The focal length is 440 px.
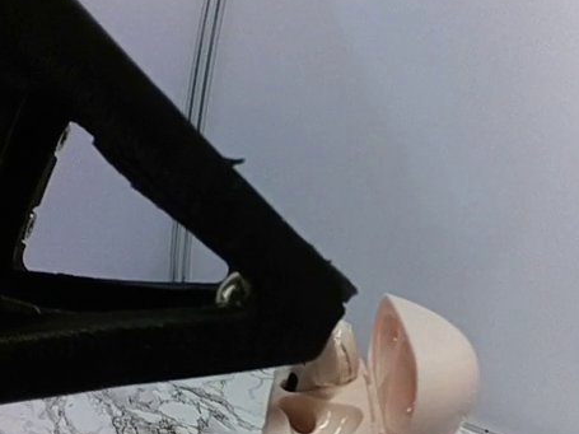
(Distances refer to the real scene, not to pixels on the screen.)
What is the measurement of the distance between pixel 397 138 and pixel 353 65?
139mm

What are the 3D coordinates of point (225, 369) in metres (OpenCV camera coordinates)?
(-0.010, 0.023, 0.064)

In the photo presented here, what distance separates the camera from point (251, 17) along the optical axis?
769 mm

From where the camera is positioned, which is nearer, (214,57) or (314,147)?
(314,147)

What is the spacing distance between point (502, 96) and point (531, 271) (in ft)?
0.776

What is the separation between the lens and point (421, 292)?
23.78 inches

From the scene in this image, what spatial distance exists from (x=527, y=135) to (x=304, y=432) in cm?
54.9

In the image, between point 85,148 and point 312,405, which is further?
point 85,148

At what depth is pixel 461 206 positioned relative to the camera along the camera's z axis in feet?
1.856

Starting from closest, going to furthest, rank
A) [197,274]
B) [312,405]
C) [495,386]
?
[312,405] < [495,386] < [197,274]

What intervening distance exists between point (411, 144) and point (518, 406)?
407 millimetres

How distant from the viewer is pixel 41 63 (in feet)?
0.139

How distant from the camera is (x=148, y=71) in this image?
2.448 ft

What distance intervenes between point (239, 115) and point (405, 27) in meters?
0.340

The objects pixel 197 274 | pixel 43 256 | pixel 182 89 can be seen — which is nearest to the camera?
pixel 43 256

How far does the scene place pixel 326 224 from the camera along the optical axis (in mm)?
694

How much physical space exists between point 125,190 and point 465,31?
0.623 metres

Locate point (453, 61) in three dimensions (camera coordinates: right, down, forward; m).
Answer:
(0.226, -0.220, 0.558)

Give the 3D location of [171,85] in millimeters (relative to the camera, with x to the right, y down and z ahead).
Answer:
(-228, -253, 800)

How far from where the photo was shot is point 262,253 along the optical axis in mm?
63

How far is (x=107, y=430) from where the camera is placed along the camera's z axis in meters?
0.439

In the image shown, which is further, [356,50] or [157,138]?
[356,50]

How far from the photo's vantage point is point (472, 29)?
53.8 centimetres
